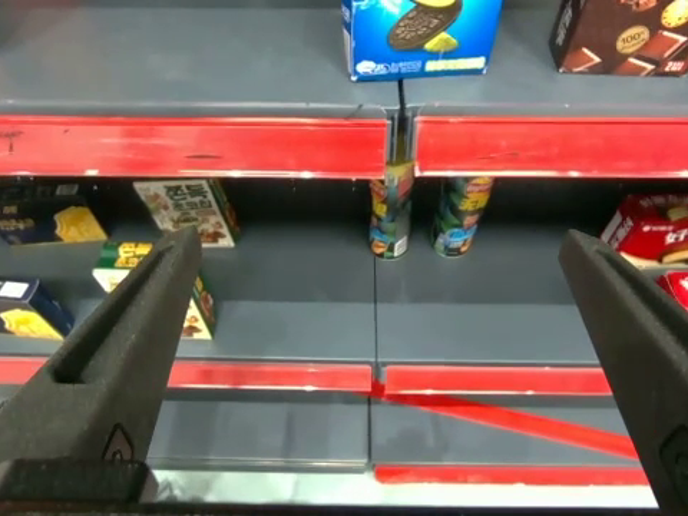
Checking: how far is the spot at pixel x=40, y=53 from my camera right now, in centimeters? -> Approximately 36.4 centimeters.
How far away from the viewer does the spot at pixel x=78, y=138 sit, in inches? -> Approximately 12.9 inches.
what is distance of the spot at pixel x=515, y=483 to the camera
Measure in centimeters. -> Estimated at 93.3 centimeters.
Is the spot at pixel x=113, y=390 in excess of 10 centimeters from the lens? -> no
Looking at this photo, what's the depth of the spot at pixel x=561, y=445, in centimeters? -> 88.1 centimeters or so.
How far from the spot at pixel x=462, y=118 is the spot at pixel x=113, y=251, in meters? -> It's about 0.433 meters.
